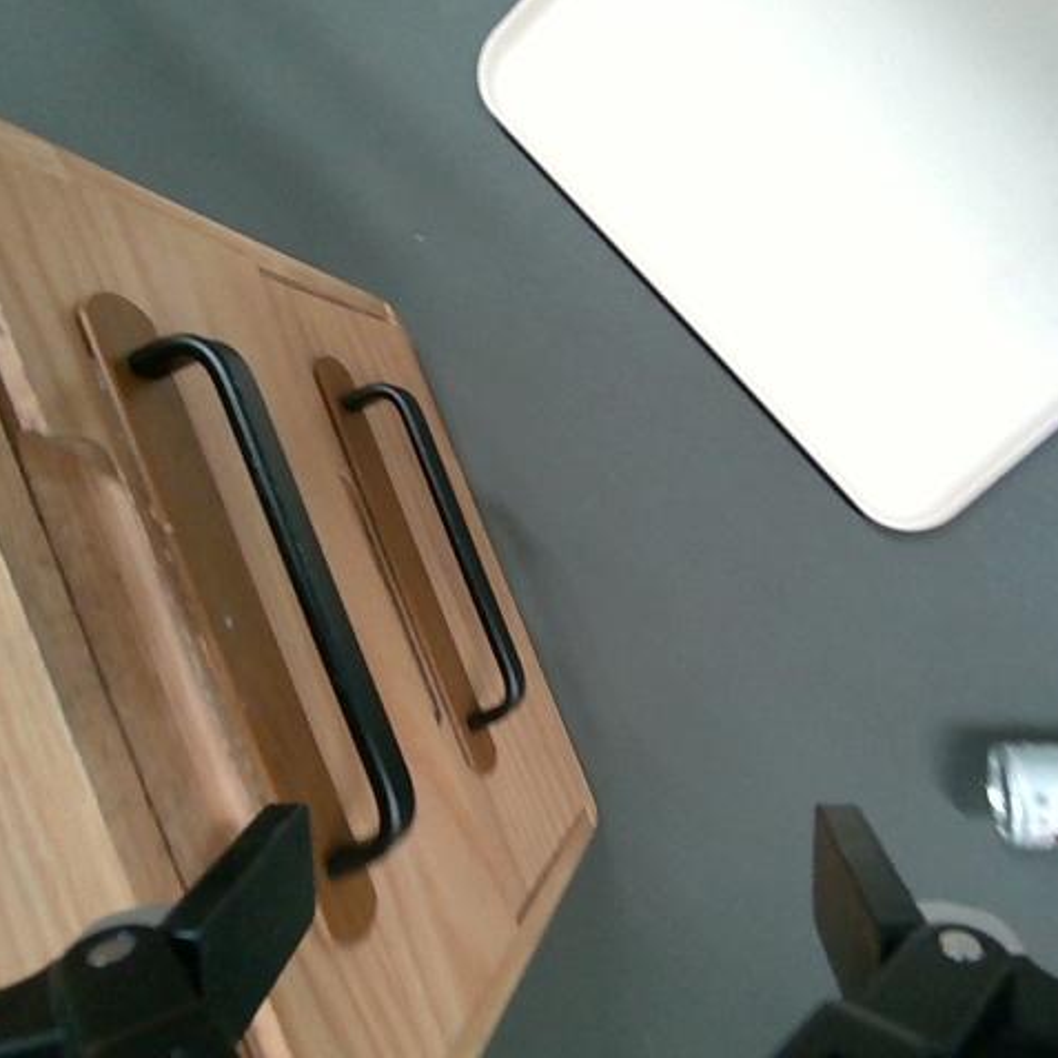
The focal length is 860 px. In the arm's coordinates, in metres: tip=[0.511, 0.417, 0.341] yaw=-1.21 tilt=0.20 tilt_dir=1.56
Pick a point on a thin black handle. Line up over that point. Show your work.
Thin black handle: at (480, 591)
Where the gripper would land: (706, 579)
Gap right in the picture ~ -0.094 m
Gap up in the picture ~ 0.011 m
Picture right, in the arm's axes = (cos(yaw), sin(yaw)) = (cos(-1.21), sin(-1.21)) = (0.353, -0.936)
Picture up, in the arm's axes = (-sin(yaw), cos(yaw)) = (0.936, 0.353)
Move = gap right * picture right + gap up * picture up = -0.094 * (0.353, -0.936) + 0.011 * (0.936, 0.353) = (-0.023, 0.092) m
New position = tip + move = (0.511, 0.417) + (-0.023, 0.092) = (0.488, 0.509) m
Distance to move = sqrt((-0.023)**2 + 0.092**2) = 0.095 m
Lined up already (within 0.02 m)? 0.095 >= 0.02, so no
